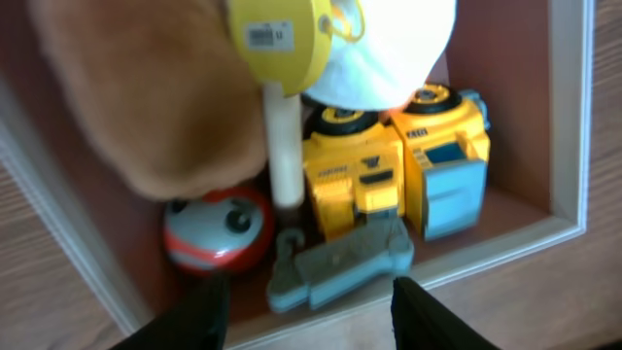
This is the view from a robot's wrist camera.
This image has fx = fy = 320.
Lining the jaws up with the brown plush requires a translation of 5 centimeters to the left and 5 centimeters up.
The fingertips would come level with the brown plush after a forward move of 4 centimeters.
